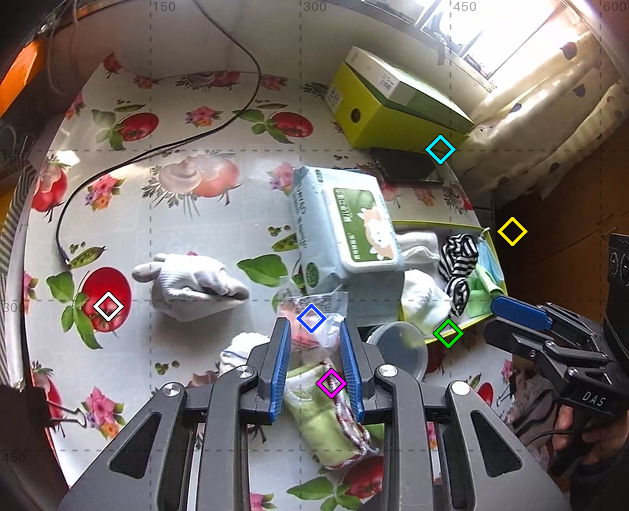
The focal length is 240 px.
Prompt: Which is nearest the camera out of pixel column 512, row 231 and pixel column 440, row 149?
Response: pixel column 440, row 149

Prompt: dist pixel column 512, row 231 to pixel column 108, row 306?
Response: about 122.3 centimetres

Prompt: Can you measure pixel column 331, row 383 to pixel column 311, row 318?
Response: about 6.1 centimetres

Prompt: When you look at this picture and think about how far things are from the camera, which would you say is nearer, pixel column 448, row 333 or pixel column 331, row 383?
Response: pixel column 331, row 383

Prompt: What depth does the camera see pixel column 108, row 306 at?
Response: about 17.6 centimetres

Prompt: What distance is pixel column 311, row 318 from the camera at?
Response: about 19.5 centimetres

